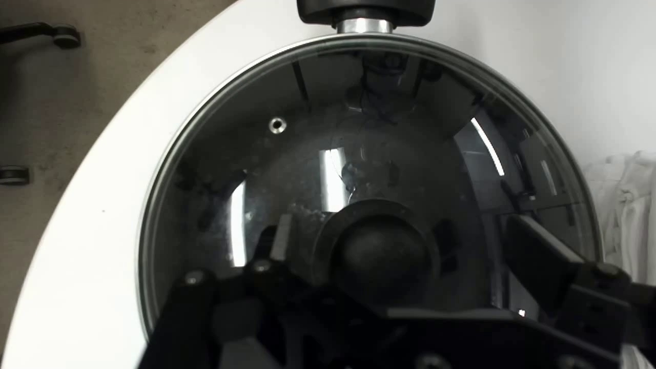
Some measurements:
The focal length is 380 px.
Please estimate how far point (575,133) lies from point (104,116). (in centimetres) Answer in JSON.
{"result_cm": 115.4}

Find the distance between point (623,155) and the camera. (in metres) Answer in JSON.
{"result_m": 0.314}

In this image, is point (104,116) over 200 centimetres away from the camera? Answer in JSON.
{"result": false}

